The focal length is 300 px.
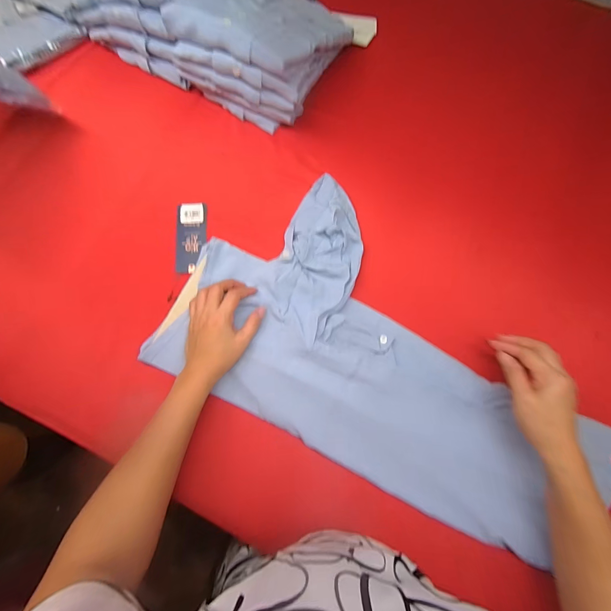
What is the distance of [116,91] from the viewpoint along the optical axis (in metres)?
0.577

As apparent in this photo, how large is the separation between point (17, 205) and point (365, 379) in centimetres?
63.4

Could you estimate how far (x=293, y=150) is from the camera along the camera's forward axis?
53.9 cm

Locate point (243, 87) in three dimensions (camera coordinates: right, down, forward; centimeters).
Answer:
(-9.6, -35.1, 47.9)

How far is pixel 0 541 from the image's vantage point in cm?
111.6

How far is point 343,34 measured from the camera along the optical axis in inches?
20.24

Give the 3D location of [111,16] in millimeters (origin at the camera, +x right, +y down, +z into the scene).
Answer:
(-322, -486, 515)

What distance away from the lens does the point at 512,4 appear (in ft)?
2.235

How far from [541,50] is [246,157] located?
729 mm

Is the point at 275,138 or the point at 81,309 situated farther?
the point at 275,138

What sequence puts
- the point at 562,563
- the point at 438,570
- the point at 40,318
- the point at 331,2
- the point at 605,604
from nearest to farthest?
the point at 605,604 → the point at 562,563 → the point at 438,570 → the point at 40,318 → the point at 331,2

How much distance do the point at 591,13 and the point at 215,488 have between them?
114.0 centimetres

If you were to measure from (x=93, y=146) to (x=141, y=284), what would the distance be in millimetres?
286

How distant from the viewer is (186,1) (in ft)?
1.388

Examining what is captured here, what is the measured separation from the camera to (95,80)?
22.92 inches

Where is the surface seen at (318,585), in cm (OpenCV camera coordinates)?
(1.1, 20.2, 23.2)

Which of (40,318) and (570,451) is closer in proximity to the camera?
(570,451)

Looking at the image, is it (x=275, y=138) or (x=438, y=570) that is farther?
(x=275, y=138)

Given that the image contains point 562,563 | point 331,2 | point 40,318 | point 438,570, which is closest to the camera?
point 562,563

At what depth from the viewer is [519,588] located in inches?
13.85

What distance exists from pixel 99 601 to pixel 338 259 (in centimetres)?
41.1

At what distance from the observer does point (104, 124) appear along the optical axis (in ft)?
1.882

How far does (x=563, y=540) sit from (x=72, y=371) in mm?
625
